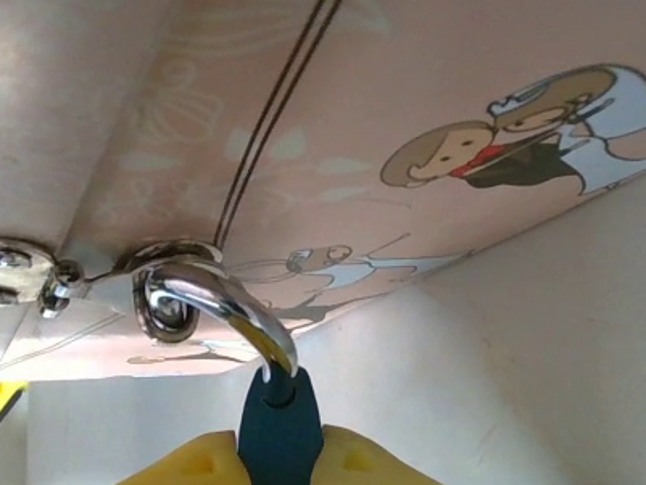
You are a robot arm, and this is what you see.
Prompt: What's the distance to the point at (409, 242) from the camera position?
(a) 69 mm
(b) 103 mm
(c) 154 mm
(d) 46 mm
Response: b

Prompt: What's the distance to the padlock at (282, 416) from the camera position?
(a) 90 mm
(b) 62 mm
Response: a

Prompt: What's the distance to the tin at (403, 53) from the camera position?
(a) 28 mm
(b) 14 mm
(c) 54 mm
(d) 104 mm
Response: c

Prompt: What's the distance to the point at (524, 450) from the camera position?
(a) 103 mm
(b) 164 mm
(c) 263 mm
Response: a

Prompt: What's the distance to the point at (47, 253) from the camera position?
(a) 79 mm
(b) 160 mm
Response: a

Prompt: What's the distance to the point at (374, 298) from the camera position?
(a) 443 mm
(b) 137 mm
(c) 246 mm
(d) 798 mm
Response: b

Prompt: Find the distance between the padlock at (282, 416) and the tin at (403, 53).
(a) 56 mm
(b) 34 mm
(c) 20 mm
Response: a

Prompt: How much is the distance from the point at (47, 253) to the point at (353, 302)?
(a) 153 mm
(b) 72 mm
Response: b

